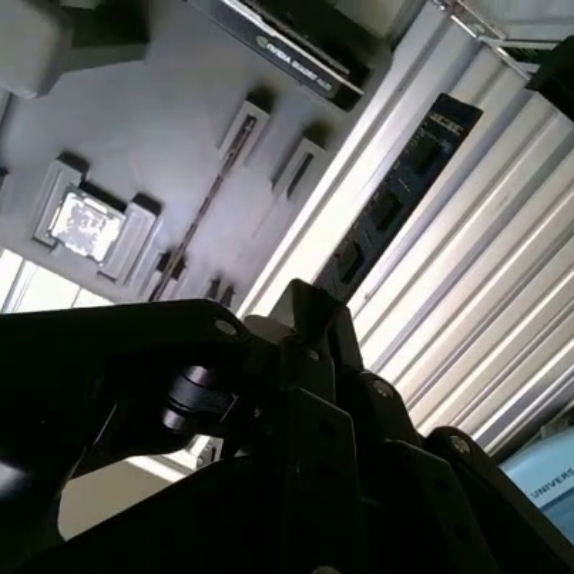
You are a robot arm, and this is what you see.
### how wide is the square silver processor, more than 6 centimeters?
A. Yes B. No
B

### What's the distance from my viewpoint to the square silver processor?
A. 8.6 centimeters B. 4.4 centimeters C. 16.9 centimeters D. 33.3 centimeters
D

